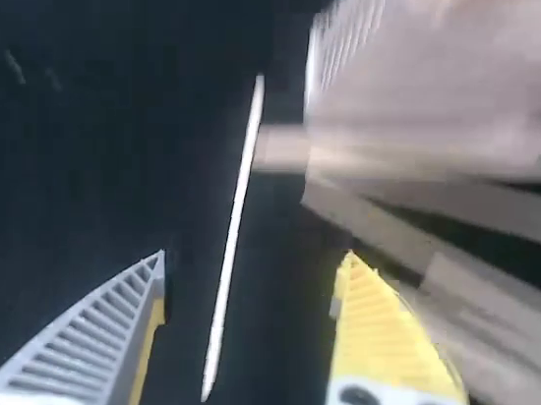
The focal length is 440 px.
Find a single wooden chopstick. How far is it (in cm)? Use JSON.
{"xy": [232, 235], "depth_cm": 30.8}
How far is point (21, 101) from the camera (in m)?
0.339
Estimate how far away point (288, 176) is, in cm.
31.8
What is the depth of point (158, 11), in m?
0.356
